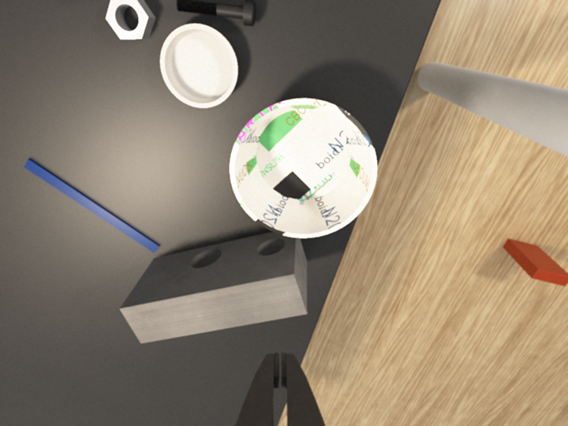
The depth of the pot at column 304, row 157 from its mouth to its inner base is 2 inches.
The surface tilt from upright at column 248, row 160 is 17 deg.
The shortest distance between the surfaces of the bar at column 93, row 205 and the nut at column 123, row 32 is 7 inches.
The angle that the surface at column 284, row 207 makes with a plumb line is 18 deg.
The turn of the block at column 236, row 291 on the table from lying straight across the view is 16 deg.
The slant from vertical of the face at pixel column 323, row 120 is 90 deg.
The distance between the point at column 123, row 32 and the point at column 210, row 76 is 3 inches.
